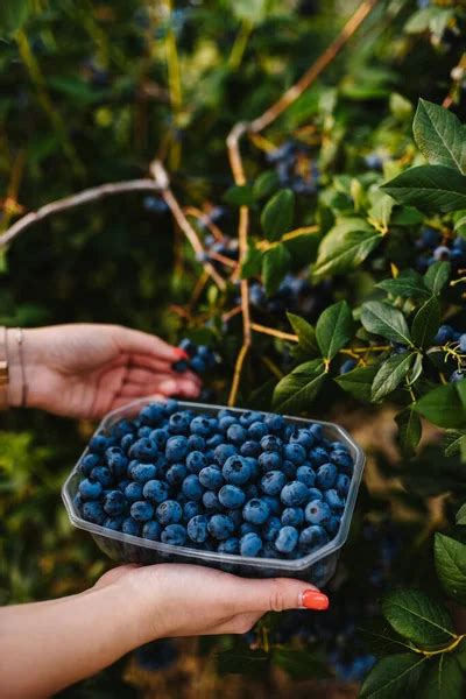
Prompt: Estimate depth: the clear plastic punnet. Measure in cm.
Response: 56.3 centimeters

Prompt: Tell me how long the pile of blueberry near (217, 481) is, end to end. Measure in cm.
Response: 16.7 centimeters

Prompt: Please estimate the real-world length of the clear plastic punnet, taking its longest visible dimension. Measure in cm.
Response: 17.2 centimeters

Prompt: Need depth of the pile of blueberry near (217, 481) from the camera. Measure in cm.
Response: 57.7 centimeters

